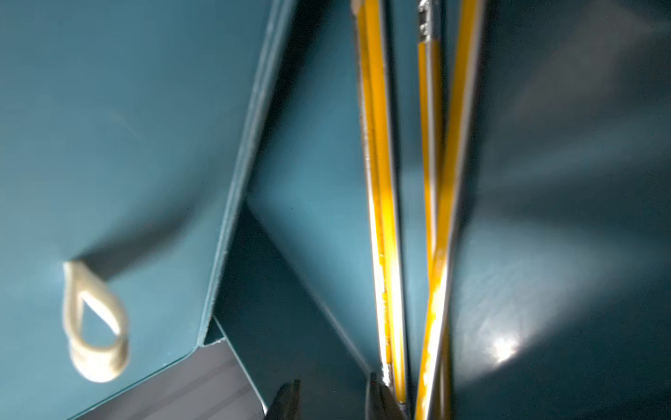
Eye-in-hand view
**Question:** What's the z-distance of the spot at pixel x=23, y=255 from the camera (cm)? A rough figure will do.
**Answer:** 6 centimetres or so.

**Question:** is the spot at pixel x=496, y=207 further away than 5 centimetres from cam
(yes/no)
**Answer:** yes

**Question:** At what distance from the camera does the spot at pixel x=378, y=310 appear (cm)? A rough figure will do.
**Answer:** I'd say 16 centimetres.

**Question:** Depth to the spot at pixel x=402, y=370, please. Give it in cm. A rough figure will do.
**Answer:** It's 16 centimetres away.

